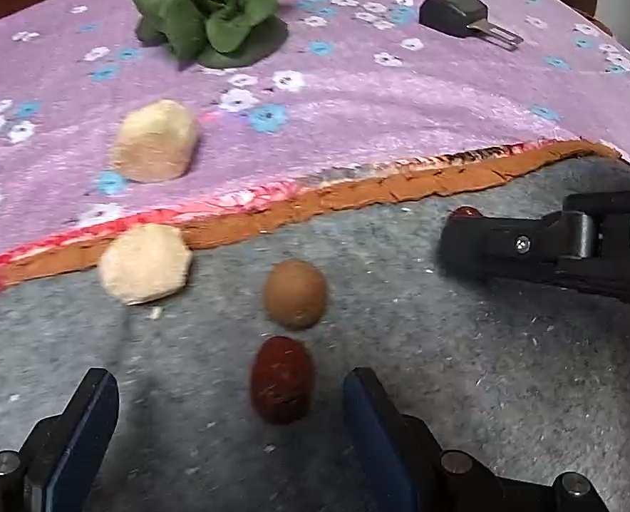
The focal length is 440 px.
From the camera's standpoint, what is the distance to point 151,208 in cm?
18.6

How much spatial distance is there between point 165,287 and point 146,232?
0.021 meters

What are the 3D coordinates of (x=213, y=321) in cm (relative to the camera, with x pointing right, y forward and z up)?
(-3.6, 15.2, -2.3)

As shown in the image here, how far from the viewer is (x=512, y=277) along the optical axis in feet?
0.437

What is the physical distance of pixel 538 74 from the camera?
0.280 m

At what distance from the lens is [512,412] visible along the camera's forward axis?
13.3 centimetres

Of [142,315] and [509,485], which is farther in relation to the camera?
[142,315]

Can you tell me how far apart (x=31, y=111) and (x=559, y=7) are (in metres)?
0.529

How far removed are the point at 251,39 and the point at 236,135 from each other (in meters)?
0.104

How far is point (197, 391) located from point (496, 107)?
228mm

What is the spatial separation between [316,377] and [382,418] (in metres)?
0.051

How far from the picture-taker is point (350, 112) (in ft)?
0.778

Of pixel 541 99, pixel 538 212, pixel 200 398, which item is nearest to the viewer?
pixel 200 398

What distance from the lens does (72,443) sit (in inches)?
2.90

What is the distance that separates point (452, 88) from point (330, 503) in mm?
242

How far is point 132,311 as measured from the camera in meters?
0.152

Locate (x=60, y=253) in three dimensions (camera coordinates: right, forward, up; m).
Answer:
(-0.107, 0.164, 0.001)

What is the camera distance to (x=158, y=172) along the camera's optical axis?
0.202 metres

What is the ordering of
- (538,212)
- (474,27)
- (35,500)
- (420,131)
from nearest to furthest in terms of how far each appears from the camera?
(35,500)
(538,212)
(420,131)
(474,27)

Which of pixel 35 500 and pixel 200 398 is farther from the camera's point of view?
pixel 200 398

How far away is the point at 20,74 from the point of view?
1.038 feet

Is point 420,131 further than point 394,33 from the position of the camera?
No

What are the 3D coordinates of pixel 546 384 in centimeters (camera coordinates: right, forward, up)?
(8.6, 13.9, -4.4)
